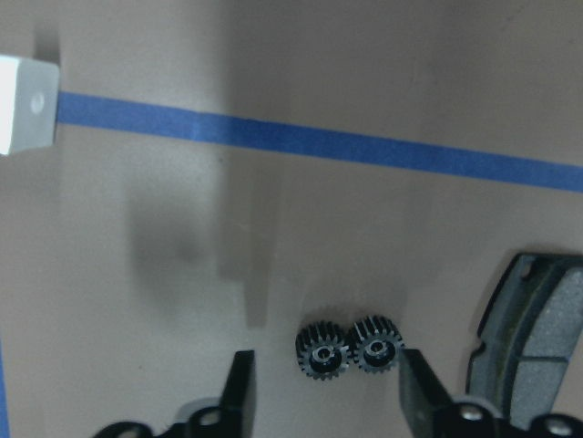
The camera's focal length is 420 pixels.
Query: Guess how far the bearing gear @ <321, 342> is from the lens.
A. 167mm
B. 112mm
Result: A.
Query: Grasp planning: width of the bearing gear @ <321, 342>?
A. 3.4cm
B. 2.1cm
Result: B.
